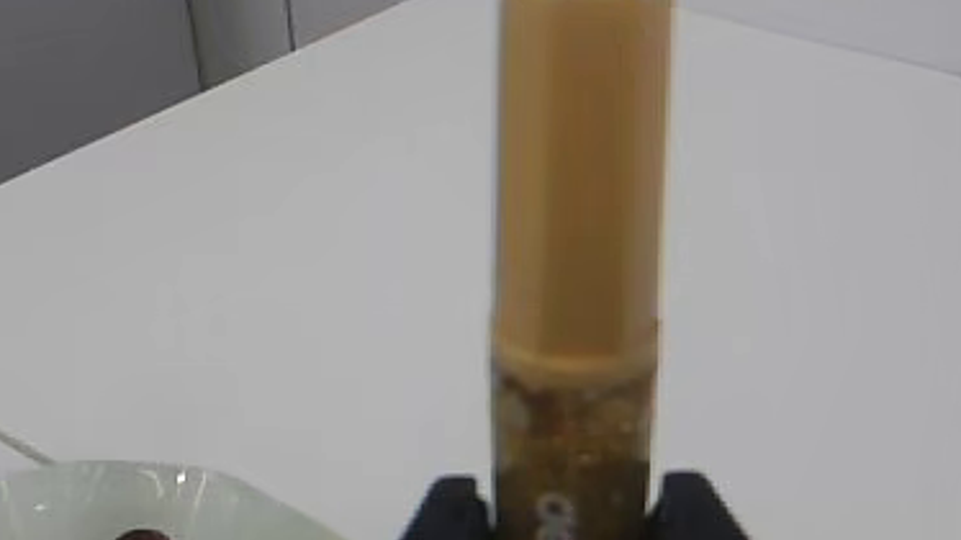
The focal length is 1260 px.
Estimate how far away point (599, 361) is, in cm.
9.7
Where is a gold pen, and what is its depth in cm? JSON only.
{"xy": [587, 1], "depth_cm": 8.6}
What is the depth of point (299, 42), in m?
1.240
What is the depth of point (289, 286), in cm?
63.4
